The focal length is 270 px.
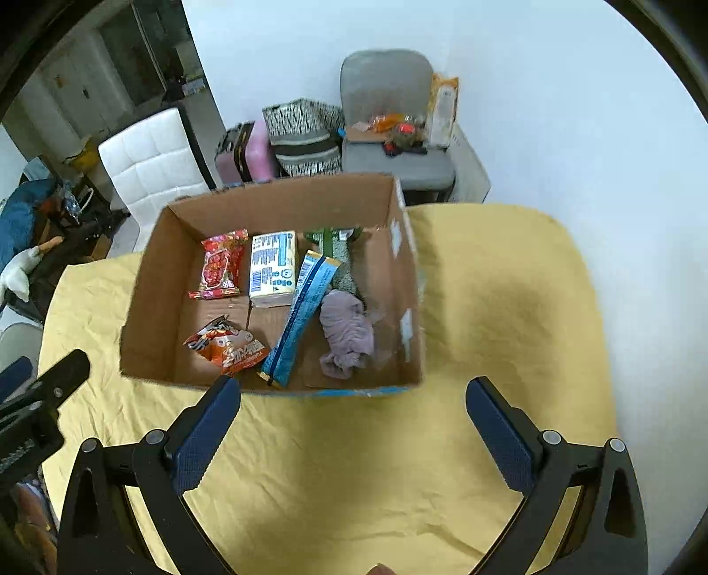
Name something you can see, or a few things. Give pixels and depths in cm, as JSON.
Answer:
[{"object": "orange snack bag", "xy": [228, 345], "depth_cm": 34.3}, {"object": "yellow-covered table", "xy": [354, 465], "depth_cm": 31.3}, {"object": "crumpled mauve cloth", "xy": [348, 336], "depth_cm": 33.0}, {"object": "open cardboard box", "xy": [146, 283], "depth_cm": 31.0}, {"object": "white tissue pack", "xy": [273, 269], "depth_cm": 38.1}, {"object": "red snack bag", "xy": [220, 266], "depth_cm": 39.9}]

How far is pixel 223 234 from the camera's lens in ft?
1.402

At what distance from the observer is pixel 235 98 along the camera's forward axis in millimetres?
986

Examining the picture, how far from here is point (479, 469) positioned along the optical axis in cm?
29.6

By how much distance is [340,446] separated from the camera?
0.324 metres

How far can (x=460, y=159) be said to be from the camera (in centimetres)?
96.6

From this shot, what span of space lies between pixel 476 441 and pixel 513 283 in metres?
0.255

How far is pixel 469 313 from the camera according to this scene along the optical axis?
38.2 centimetres

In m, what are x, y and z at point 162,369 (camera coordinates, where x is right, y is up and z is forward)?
(-0.279, -0.104, 0.325)

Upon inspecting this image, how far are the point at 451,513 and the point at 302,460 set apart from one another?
0.733ft

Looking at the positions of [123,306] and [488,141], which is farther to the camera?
[488,141]

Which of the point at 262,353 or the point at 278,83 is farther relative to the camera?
the point at 278,83

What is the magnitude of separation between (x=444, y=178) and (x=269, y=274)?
900mm

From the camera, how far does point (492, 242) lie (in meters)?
0.428

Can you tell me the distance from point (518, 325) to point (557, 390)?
0.419ft

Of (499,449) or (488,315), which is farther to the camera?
(488,315)

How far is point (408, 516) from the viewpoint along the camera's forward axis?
279mm

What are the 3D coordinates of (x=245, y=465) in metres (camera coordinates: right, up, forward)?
(-0.148, -0.233, 0.311)
